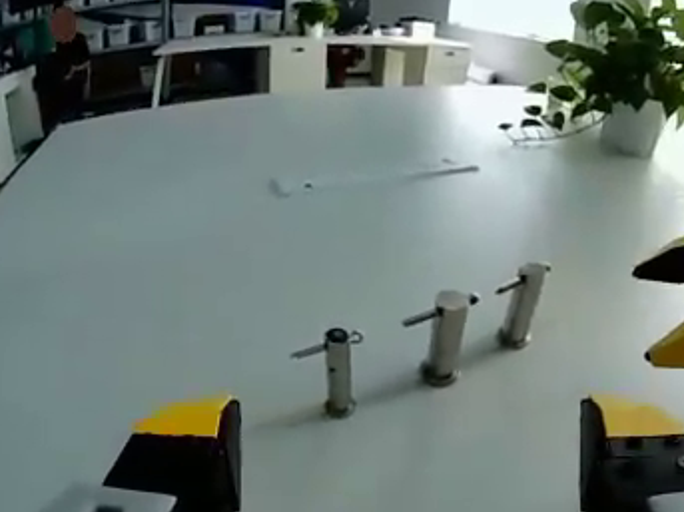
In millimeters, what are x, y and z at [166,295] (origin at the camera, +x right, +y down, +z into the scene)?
(-151, 36, 339)

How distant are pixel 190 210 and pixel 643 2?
2821mm

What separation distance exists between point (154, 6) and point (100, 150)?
4684 millimetres

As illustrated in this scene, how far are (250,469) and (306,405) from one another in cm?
5.7

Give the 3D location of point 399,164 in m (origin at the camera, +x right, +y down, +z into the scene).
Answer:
(0.083, -0.133, 0.598)

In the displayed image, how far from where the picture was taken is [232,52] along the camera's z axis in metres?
4.10

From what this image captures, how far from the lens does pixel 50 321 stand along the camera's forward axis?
0.979ft

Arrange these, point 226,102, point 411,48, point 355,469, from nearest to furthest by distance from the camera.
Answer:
point 355,469, point 226,102, point 411,48

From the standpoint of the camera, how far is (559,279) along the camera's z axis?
359 mm

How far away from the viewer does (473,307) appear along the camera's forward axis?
33.0 cm

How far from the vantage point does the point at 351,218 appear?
45.8 centimetres

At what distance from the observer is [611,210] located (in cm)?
48.6

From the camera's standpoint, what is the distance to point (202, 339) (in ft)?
0.98

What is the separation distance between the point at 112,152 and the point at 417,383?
65.4 cm

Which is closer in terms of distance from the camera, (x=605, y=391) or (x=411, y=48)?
(x=605, y=391)

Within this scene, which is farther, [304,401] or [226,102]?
[226,102]

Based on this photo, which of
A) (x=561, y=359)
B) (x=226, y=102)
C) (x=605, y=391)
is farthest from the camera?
(x=226, y=102)

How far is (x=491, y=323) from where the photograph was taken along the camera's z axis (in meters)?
0.31

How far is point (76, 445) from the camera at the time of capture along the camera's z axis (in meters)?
0.21

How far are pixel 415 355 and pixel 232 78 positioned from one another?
15.063 ft

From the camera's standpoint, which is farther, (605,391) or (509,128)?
(509,128)

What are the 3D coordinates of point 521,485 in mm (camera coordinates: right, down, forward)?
(94, 131, 196)

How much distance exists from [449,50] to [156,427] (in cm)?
359.4
